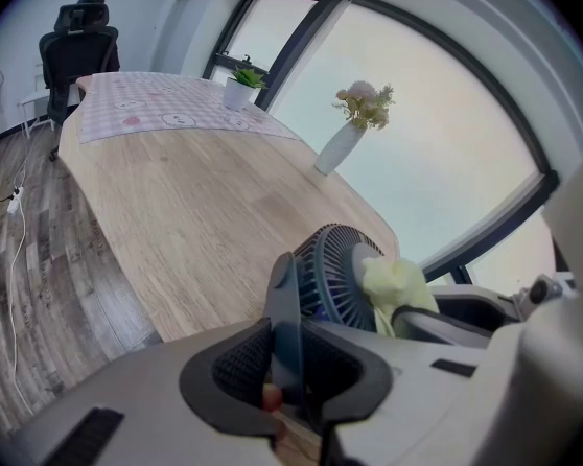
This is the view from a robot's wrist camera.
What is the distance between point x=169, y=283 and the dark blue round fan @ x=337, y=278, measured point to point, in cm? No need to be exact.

Around 15 centimetres, point to point.

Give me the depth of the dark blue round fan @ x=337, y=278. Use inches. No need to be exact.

Its depth is about 5 inches.

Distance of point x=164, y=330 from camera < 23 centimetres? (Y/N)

Y.

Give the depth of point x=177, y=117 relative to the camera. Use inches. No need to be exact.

Depth: 11 inches.

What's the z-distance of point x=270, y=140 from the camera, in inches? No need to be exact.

It's 18 inches away.

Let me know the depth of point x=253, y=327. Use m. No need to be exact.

It's about 0.09 metres away.

